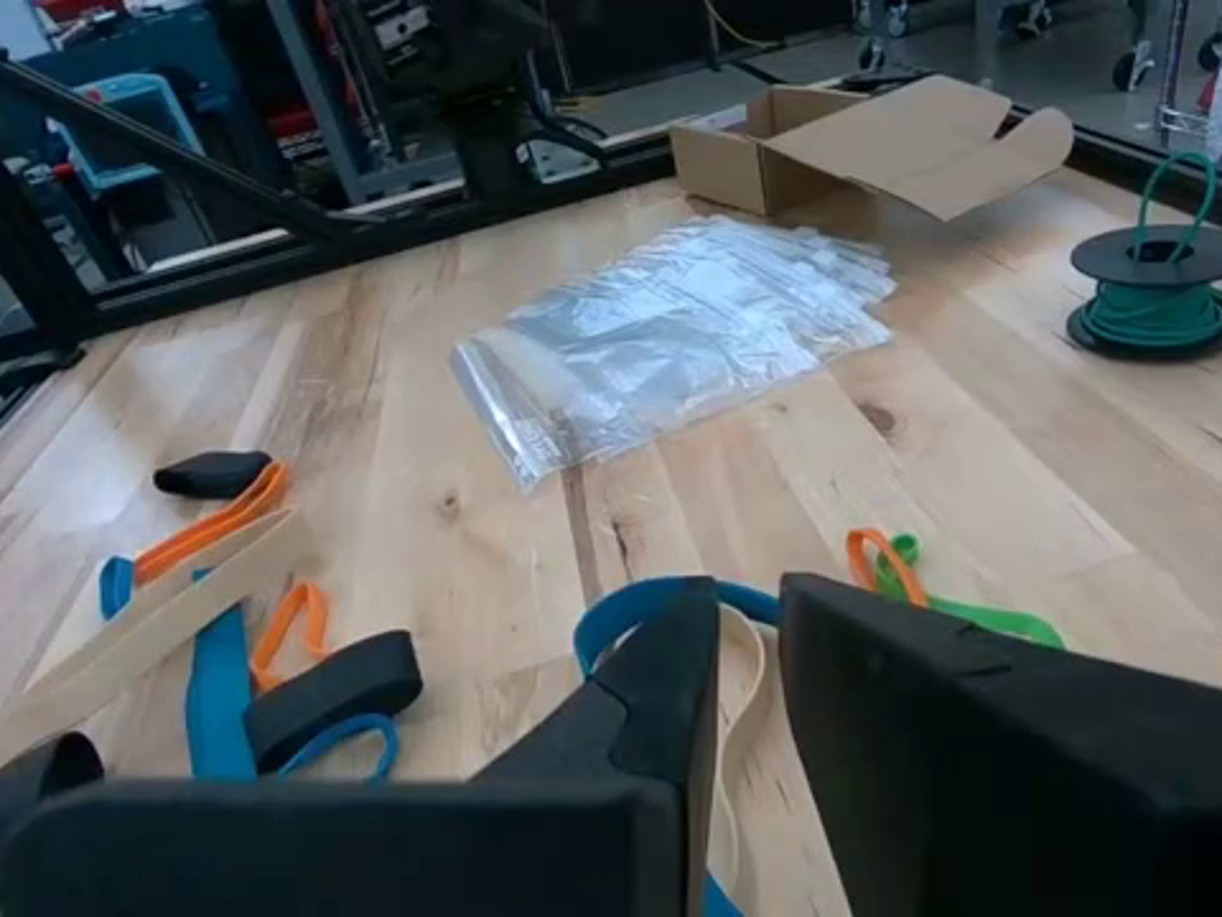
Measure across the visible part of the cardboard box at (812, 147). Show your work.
Physical size ≈ 26.2 cm
Edge pixels: (673, 147), (1070, 147)
Size in pixels = 1070 - 673 = 397 px
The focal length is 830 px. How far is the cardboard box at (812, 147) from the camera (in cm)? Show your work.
Distance = focal length · physical size / size in pixels = 830 · 26.2 / 397 = 54.8 cm
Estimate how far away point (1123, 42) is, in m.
3.302
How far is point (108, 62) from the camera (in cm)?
199.8
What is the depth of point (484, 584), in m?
0.312
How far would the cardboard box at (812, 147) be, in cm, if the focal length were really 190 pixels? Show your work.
Distance = focal length · physical size / size in pixels = 190 · 26.2 / 397 = 12.5 cm
